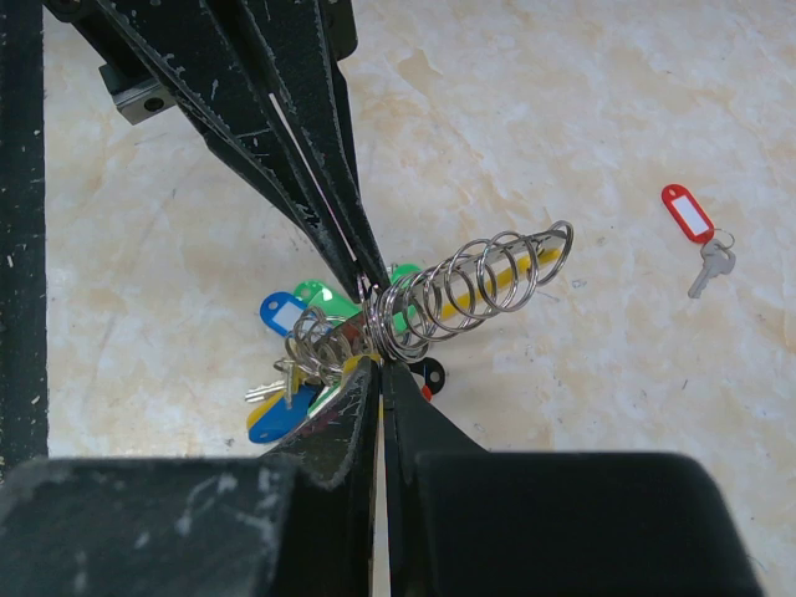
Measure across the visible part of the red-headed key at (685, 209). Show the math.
True span ≈ 4.8 cm
Endpoints: (669, 186), (707, 241)
Span in pixels = sqrt((707 - 669)^2 + (241 - 186)^2) = 67 px
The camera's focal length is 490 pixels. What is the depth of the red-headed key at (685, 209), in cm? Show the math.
Distance from the camera = focal length * true span / span in pixels = 490 * 4.8 / 67 = 35.1 cm
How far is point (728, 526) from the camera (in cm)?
3.2
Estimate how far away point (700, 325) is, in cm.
32.1
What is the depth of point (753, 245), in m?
0.350
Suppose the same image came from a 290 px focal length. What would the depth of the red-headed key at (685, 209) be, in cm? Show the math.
Distance from the camera = focal length * true span / span in pixels = 290 * 4.8 / 67 = 20.8 cm
